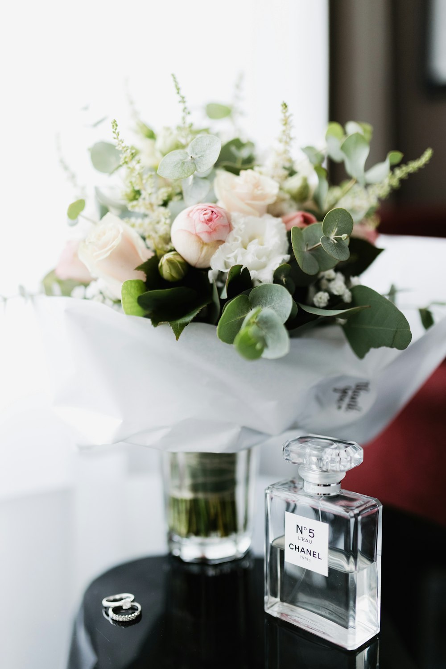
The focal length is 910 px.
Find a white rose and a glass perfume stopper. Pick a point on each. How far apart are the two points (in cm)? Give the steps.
White rose: pixel (113, 253), depth ≈ 62.2 cm
Glass perfume stopper: pixel (322, 461), depth ≈ 58.8 cm
Offset across the image ≈ 19.4 cm
Depth offset = 62.2 - 58.8 = 3.4 cm
Total distance = √(offset across the image² + depth offset²) = √(19.4² + 3.4²) = 19.7 cm
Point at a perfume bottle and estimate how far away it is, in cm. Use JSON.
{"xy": [323, 545], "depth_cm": 59.5}
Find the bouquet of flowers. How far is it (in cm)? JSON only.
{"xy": [241, 234], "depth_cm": 62.2}
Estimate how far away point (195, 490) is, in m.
0.705
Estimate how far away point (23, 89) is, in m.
0.935
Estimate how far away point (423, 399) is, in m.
0.906
